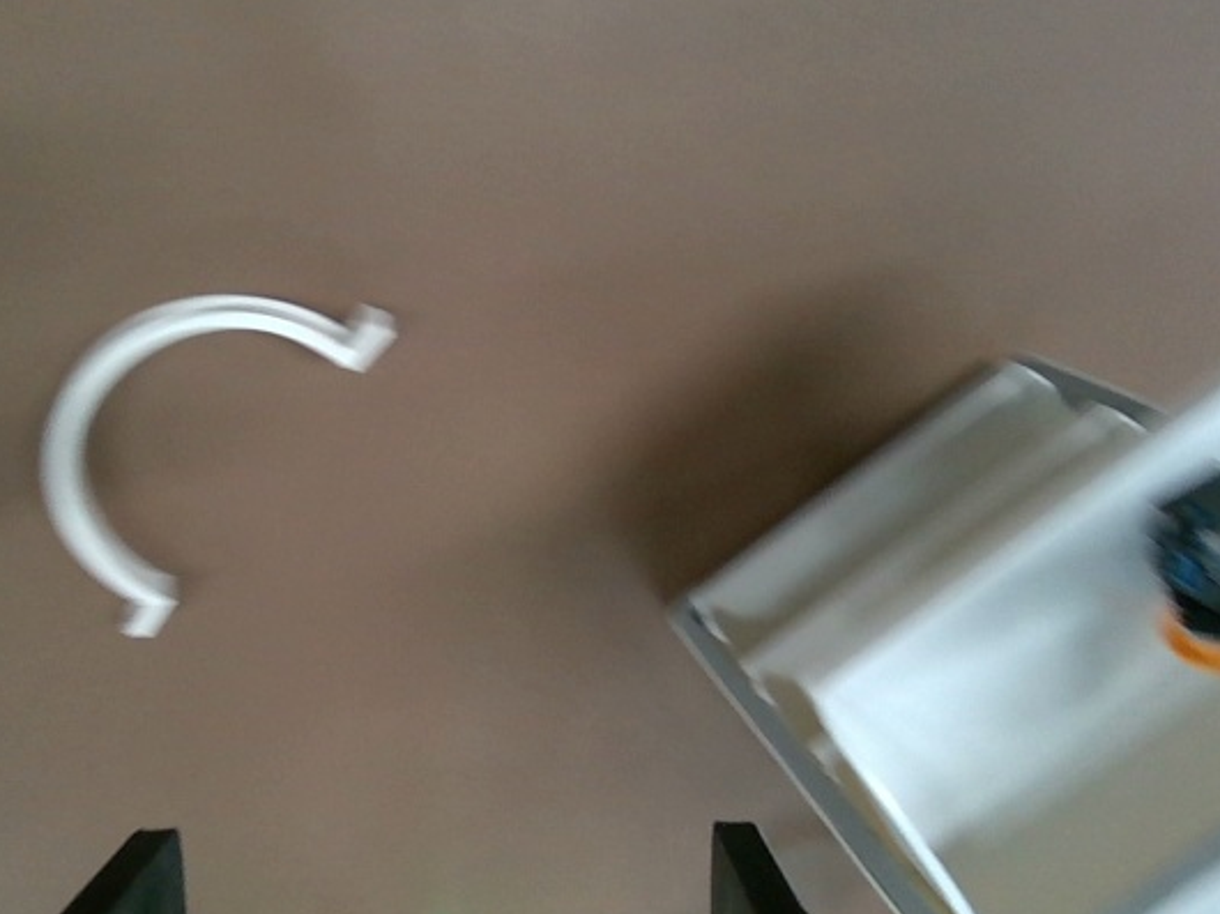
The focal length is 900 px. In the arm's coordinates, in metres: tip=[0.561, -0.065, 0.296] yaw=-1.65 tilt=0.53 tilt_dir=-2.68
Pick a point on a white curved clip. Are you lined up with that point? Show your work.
White curved clip: pixel (67, 447)
Spot straight below the gripper: (297, 338)
Error right in the picture: about -0.106 m
Error up in the picture: about -0.038 m
Picture right, in the arm's axes = (cos(yaw), sin(yaw)) = (cos(-1.65), sin(-1.65)) = (-0.079, -0.997)
Picture up, in the arm's axes = (-sin(yaw), cos(yaw)) = (0.997, -0.079)
Move = error right * picture right + error up * picture up = -0.106 * (-0.079, -0.997) + (-0.038) * (0.997, -0.079) = (-0.030, 0.109) m
Target = tip + move = (0.561, -0.065) + (-0.030, 0.109) = (0.531, 0.044) m
Length of the move = sqrt((-0.030)^2 + 0.109^2) = 0.113 m
Lined up (within 0.02 m)? 0.113 >= 0.02, so no
